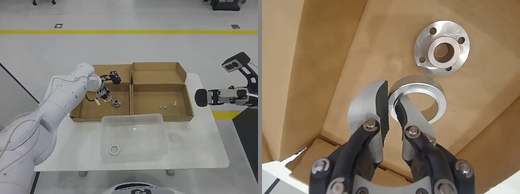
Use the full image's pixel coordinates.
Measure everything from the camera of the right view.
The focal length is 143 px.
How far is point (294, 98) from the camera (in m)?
0.145
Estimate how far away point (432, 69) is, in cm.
15.6
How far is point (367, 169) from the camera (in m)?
0.083
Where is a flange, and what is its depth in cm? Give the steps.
Location: (421, 45)
Edge pixels: (419, 33), (465, 61)
Span in the image = √((465 − 419)² + (61 − 33)²) = 54 px
True span ≈ 5.5 cm
Depth = focal length × true span / span in the image = 143 × 5.5 / 54 = 14.6 cm
